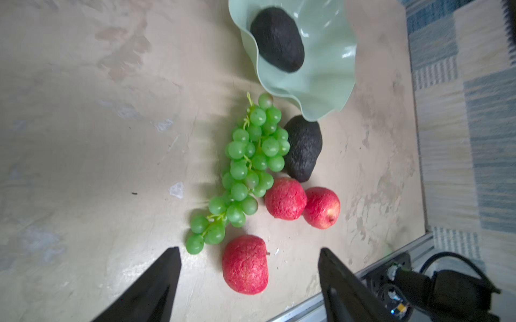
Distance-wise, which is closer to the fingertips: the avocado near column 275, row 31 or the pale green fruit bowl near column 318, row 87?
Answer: avocado
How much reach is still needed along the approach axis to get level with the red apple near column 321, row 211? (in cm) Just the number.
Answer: 12.8
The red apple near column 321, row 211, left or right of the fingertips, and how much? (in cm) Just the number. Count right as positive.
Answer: 10.4
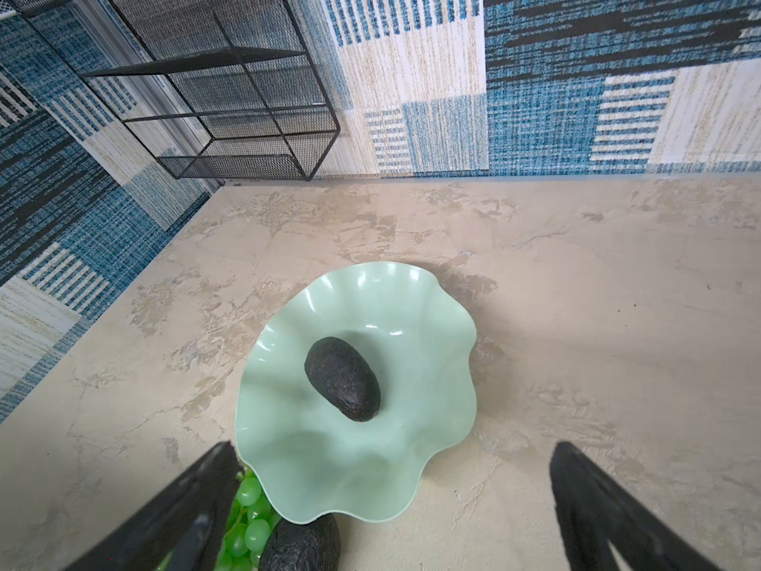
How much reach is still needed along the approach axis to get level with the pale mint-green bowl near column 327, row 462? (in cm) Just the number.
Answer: 12.6
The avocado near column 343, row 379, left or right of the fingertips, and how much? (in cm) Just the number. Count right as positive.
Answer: -4.3
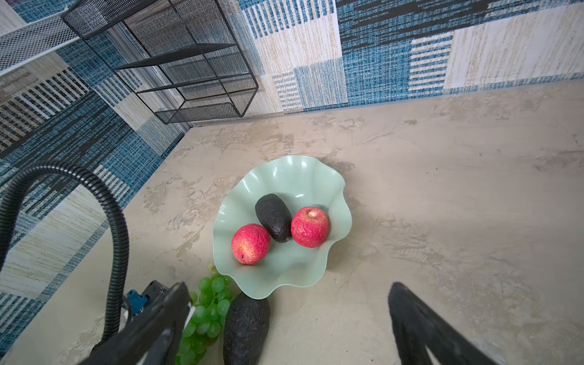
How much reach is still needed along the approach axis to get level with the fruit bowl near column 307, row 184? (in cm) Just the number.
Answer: 27.0
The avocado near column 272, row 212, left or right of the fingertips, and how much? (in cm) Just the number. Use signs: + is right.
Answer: -2.3
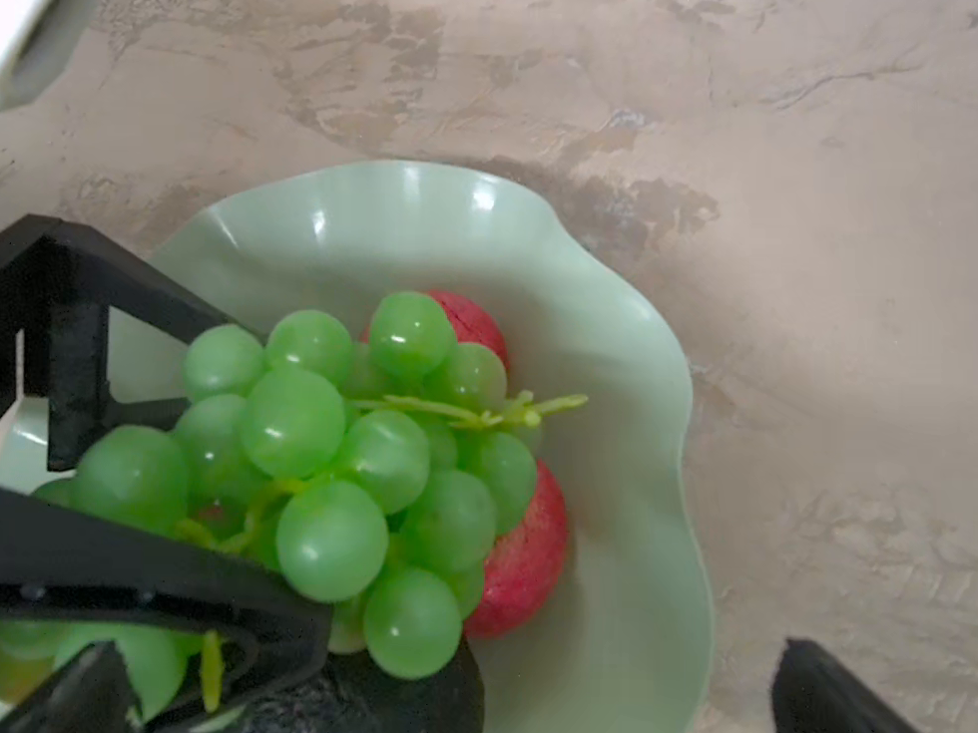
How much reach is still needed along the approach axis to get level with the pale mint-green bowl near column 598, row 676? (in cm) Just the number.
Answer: 4.7
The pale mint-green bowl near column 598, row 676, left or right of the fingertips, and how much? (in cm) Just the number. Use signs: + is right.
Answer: 3.7
